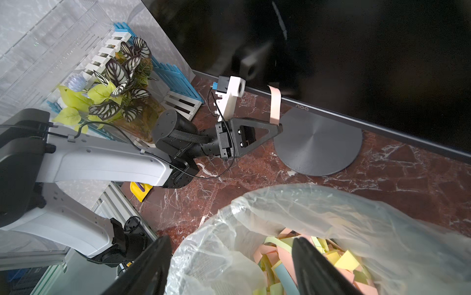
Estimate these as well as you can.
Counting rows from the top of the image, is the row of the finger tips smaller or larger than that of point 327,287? Smaller.
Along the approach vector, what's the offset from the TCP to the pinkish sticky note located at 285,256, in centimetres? Approximately 11.9 centimetres.
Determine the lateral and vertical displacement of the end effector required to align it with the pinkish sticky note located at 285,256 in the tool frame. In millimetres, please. 96 millimetres to the right, 200 millimetres down.
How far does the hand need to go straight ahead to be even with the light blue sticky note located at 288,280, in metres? Approximately 0.094 metres.
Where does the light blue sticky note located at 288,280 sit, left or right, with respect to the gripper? Right.
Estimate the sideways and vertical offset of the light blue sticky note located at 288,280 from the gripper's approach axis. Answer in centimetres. 9.6 centimetres to the right, 21.7 centimetres down.
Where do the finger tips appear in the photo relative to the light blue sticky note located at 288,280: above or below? Above.
